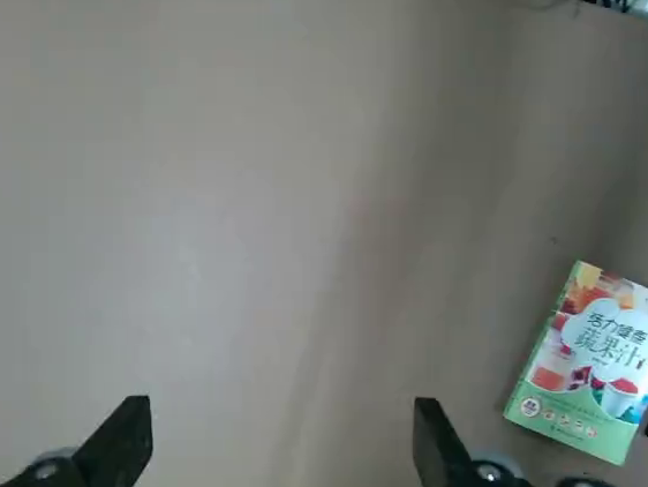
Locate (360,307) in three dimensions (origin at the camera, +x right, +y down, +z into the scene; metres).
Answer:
(0.049, 0.087, 0.608)

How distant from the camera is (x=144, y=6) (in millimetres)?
562

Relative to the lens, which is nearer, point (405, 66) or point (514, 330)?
point (405, 66)

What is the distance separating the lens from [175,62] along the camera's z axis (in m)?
0.570

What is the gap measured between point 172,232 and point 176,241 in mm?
14

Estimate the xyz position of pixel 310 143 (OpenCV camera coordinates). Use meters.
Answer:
(-0.018, -0.129, 0.586)

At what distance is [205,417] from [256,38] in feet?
1.678

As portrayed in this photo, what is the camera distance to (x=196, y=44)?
0.569 m

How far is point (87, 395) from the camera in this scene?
0.604 meters

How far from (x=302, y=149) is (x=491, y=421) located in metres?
0.461

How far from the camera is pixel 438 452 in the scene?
108mm

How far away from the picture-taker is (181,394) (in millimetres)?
609

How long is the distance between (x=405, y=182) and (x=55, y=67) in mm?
474

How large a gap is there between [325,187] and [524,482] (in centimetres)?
51.1

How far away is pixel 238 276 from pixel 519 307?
386 millimetres

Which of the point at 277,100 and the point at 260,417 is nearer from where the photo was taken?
the point at 277,100

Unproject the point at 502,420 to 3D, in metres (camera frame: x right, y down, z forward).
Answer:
(0.252, 0.251, 0.631)

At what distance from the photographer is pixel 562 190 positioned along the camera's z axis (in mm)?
604

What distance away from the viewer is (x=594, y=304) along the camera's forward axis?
60.7 cm

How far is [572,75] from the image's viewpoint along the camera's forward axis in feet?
1.940
